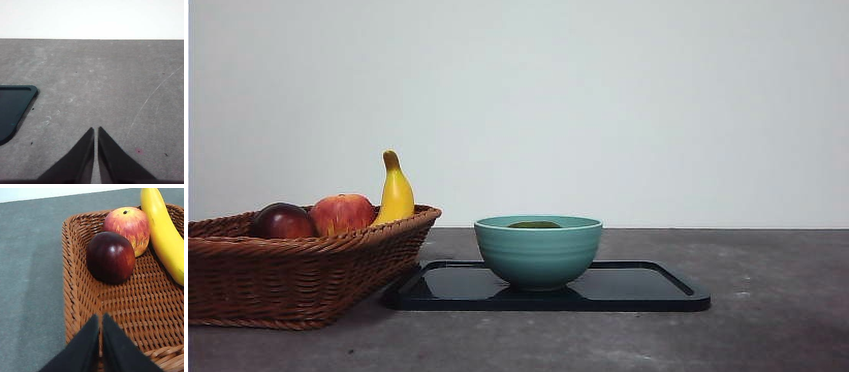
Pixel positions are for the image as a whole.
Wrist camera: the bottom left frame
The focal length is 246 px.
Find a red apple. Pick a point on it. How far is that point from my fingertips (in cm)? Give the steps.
Where the fingertips would meet: pixel (102, 321), depth ≈ 12.3 cm
Red apple: pixel (127, 228), depth ≈ 33.9 cm
Forward = object depth - fingertip depth = 33.9 - 12.3 = 21.6 cm
Right of the fingertips ≈ 3.6 cm
Down from the fingertips ≈ -7.6 cm
Straight-line distance = sqrt(forward^2 + right^2 + down^2) = sqrt(21.6^2 + 3.6^2 + (-7.6)^2) = 23.2 cm
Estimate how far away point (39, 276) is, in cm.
36.9
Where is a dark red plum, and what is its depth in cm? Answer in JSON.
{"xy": [111, 257], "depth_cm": 29.7}
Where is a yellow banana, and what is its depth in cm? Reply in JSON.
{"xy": [167, 237], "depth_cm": 33.4}
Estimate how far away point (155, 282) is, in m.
0.325
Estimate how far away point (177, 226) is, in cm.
38.1
